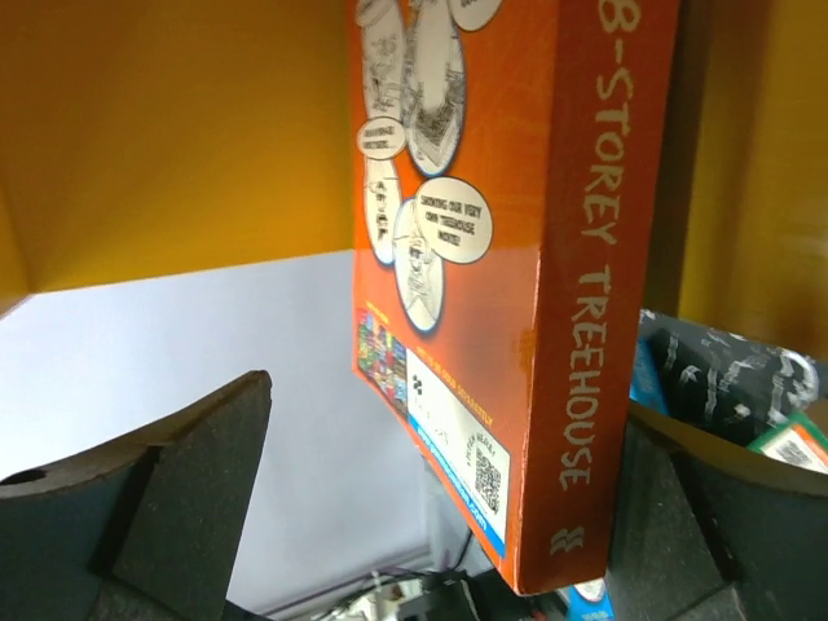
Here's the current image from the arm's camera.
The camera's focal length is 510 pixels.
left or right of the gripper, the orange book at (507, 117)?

Right

